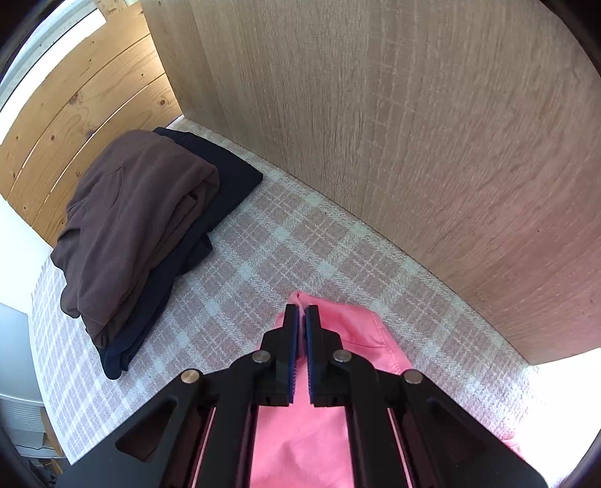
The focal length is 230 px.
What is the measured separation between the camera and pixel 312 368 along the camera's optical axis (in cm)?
7.2

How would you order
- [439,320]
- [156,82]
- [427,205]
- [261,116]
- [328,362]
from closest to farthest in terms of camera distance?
1. [328,362]
2. [427,205]
3. [439,320]
4. [261,116]
5. [156,82]

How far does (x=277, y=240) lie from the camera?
0.613 feet

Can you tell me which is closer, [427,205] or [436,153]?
[436,153]

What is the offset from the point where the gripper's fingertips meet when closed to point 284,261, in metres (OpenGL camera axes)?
(-0.014, 0.028, -0.050)

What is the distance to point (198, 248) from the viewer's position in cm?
18.3

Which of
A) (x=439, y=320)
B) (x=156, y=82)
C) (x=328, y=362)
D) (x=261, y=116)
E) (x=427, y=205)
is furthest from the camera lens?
(x=156, y=82)

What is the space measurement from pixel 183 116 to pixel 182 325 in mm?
348

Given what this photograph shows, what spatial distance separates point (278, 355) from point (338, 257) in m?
0.107

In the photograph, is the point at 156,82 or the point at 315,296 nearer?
the point at 315,296

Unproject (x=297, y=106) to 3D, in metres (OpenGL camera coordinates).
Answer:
(-0.002, 0.095, -0.132)

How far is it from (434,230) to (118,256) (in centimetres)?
22.5

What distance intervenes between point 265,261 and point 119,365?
0.186m

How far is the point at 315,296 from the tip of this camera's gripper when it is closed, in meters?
0.029

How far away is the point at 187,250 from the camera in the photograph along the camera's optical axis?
0.178 m

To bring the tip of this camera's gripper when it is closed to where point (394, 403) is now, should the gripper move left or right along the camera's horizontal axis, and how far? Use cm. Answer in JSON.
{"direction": "right", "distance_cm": 2.7}

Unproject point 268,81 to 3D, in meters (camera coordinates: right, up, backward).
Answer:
(-0.023, 0.118, -0.129)

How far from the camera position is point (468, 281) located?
0.123m

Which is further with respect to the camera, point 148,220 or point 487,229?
point 148,220

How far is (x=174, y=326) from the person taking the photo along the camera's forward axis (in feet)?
0.565

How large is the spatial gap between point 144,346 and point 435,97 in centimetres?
27.3

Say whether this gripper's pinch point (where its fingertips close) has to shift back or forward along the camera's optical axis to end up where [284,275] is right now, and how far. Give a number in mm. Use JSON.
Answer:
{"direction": "forward", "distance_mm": 45}

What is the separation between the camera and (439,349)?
130 mm

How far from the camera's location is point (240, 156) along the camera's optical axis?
0.770ft

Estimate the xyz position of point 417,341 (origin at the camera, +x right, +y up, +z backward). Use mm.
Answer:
(80, -62, -137)

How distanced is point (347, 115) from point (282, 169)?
113 mm

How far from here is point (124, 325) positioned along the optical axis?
15.9cm
